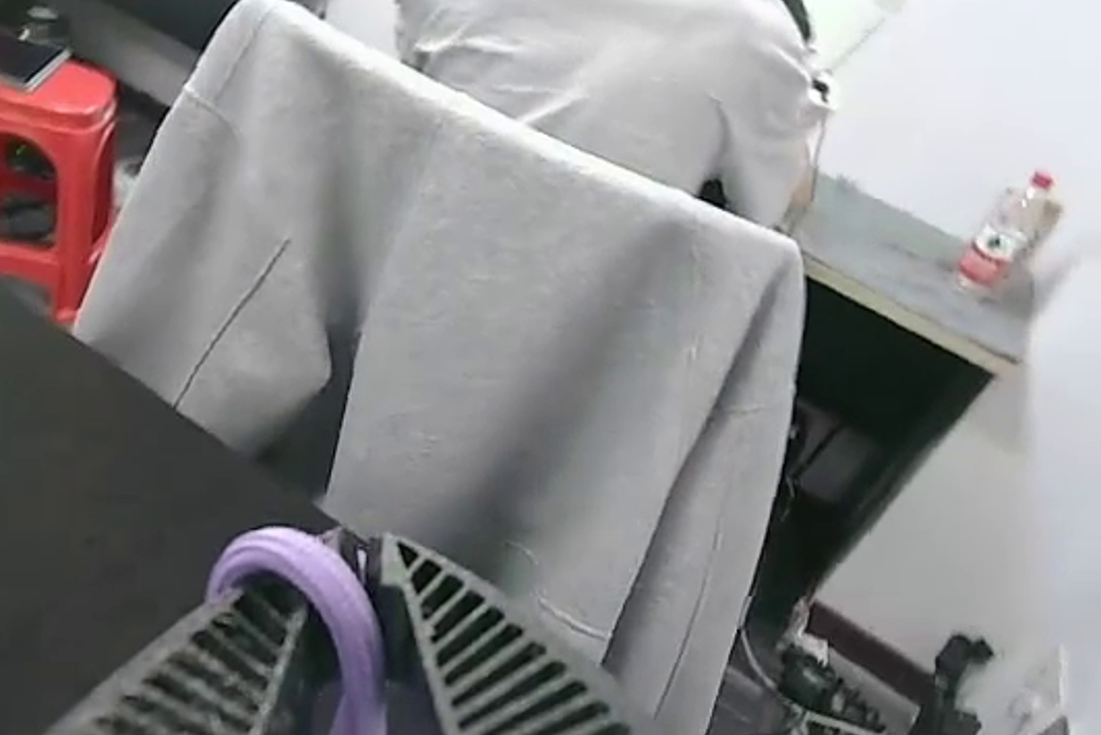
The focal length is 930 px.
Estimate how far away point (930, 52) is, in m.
1.614
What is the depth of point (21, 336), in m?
0.656
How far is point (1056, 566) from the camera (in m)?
1.545
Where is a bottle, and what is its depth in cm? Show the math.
Position in the image: (1021, 216)
Endpoints: (988, 218), (1029, 246)
Size in the image = √((1029 − 988)² + (246 − 218)²) = 50 px
Physical size ≈ 7.8 cm
Distance from the camera = focal length × physical size ÷ size in the image = 930 × 7.8 ÷ 50 = 145.1 cm
